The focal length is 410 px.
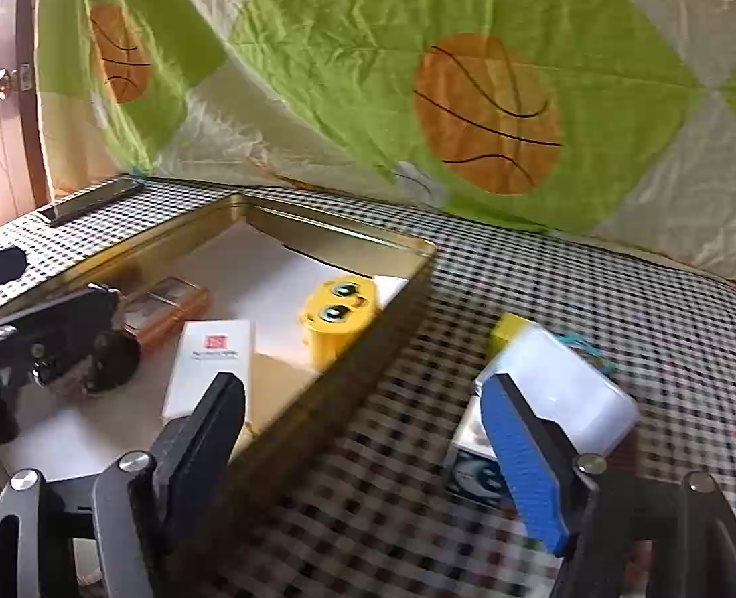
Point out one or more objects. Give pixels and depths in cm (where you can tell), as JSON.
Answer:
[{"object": "dark phone", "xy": [89, 202], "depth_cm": 45.2}, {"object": "yellow cube", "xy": [514, 329]}, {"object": "translucent white box", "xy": [564, 393], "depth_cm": 18.3}, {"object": "gold tin tray", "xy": [357, 386], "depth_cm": 20.9}, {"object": "small printed box", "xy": [474, 473], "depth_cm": 16.1}, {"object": "red logo", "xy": [215, 342], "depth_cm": 21.0}]

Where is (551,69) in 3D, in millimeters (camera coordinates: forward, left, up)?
(316, -175, 213)

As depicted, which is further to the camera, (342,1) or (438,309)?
(342,1)

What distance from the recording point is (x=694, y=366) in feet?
0.808

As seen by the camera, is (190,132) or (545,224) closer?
(545,224)

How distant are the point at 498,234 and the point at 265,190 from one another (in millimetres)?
296

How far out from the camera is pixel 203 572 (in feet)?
0.417

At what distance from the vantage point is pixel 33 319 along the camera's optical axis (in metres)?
0.098

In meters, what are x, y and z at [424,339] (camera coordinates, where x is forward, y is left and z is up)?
(0.276, -0.038, -0.028)

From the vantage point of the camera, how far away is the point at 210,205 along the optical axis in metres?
0.330

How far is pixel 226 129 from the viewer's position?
47.3 centimetres

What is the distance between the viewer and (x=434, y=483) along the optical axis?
0.180m

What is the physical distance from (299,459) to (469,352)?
13.9cm

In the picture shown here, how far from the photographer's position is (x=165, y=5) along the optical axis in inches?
15.47

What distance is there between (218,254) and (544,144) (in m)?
0.320

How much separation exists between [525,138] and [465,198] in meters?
0.096

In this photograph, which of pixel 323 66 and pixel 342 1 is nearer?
pixel 342 1

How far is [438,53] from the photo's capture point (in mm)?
342
